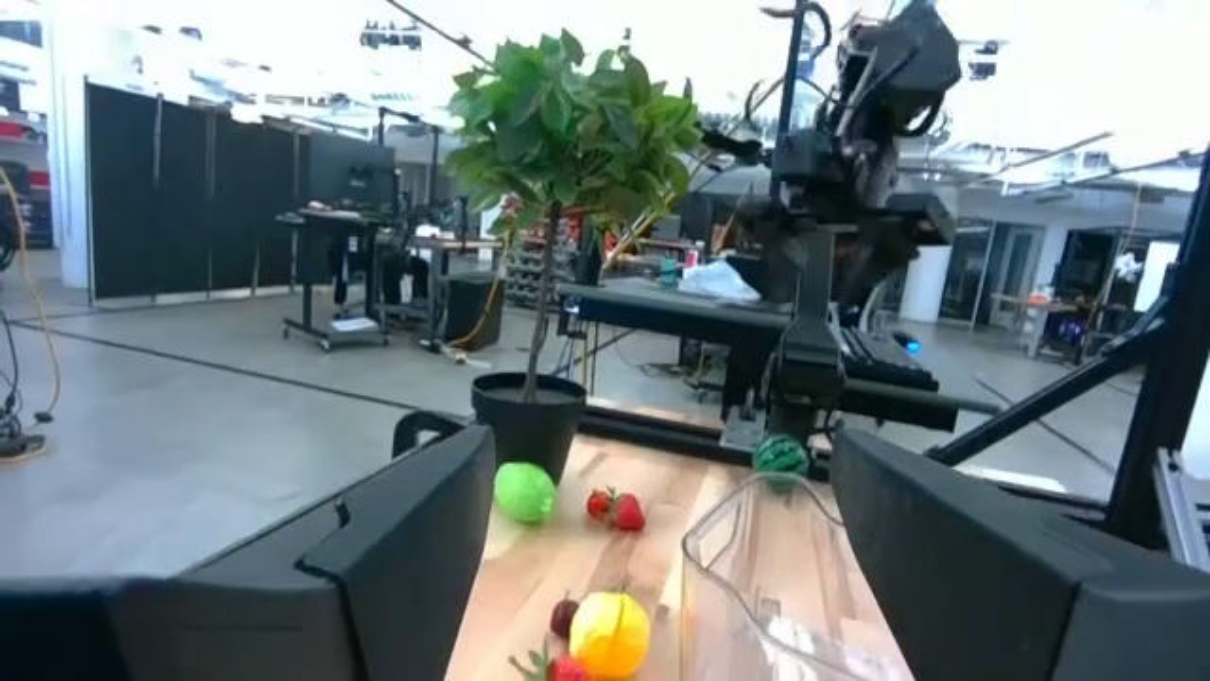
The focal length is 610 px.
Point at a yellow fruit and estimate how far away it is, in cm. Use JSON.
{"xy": [611, 625], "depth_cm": 37.1}
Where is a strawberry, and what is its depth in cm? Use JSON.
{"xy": [628, 511], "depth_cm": 56.1}
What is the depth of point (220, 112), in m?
4.587
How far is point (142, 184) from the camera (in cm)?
430.4
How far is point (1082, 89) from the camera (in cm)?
423.3
